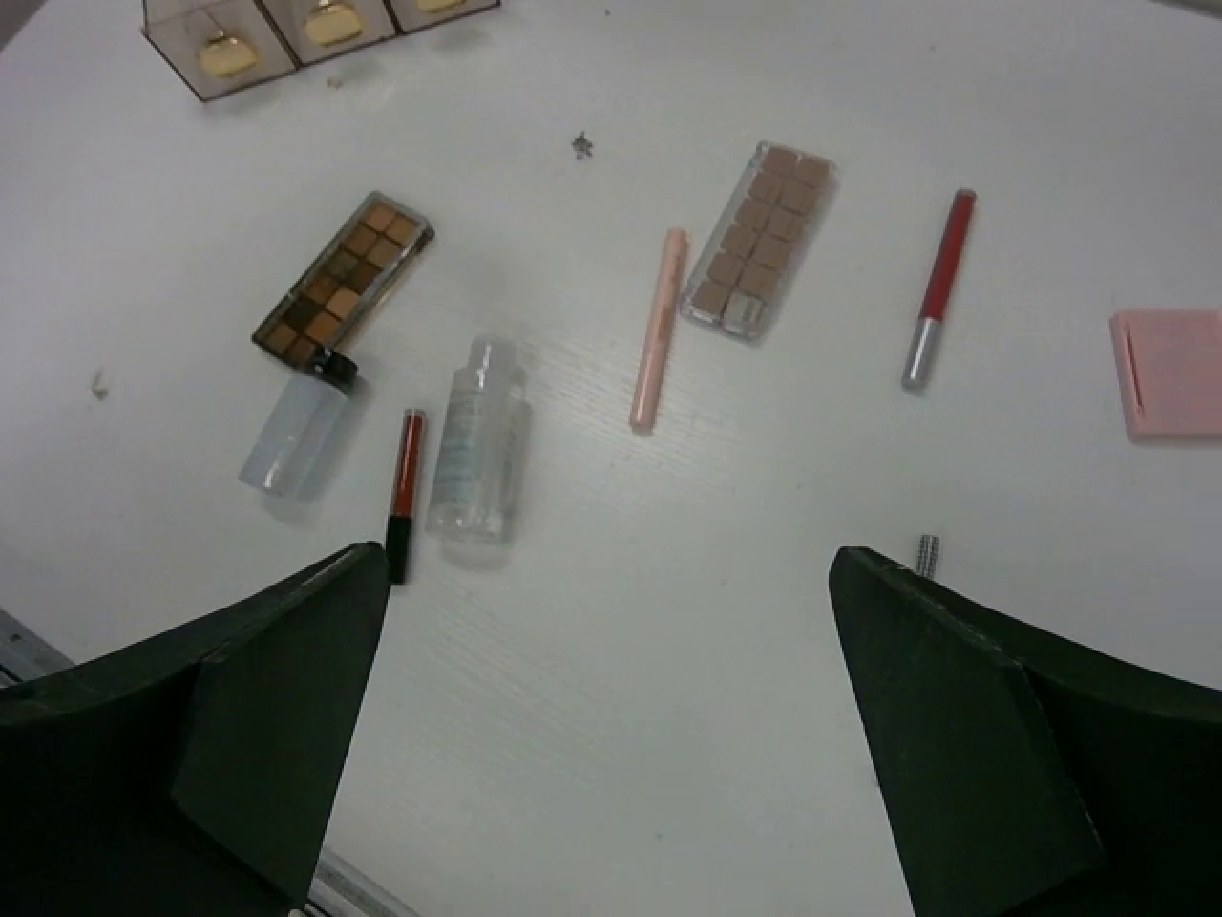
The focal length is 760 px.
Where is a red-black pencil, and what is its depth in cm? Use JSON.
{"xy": [403, 491], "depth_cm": 43.0}
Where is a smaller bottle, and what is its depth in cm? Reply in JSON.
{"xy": [300, 425], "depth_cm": 43.2}
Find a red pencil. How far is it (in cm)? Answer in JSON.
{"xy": [938, 287], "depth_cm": 43.0}
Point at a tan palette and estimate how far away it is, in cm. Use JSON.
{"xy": [764, 239], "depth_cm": 45.2}
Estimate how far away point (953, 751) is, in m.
0.096
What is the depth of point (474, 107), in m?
0.523
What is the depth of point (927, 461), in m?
0.410
